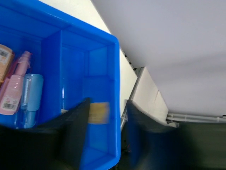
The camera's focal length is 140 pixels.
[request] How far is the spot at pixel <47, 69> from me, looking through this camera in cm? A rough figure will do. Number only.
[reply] 19
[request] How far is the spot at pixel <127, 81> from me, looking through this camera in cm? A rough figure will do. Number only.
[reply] 39
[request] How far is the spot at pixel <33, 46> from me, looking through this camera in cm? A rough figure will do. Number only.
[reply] 20
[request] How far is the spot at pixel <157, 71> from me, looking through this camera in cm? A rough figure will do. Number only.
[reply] 46
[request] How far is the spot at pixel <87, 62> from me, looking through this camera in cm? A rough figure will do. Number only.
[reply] 26
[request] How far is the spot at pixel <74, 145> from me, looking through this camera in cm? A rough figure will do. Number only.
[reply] 9
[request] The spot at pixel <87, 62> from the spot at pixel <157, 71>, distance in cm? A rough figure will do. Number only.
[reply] 28
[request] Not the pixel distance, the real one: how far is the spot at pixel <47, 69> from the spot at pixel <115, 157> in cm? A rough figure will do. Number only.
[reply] 16
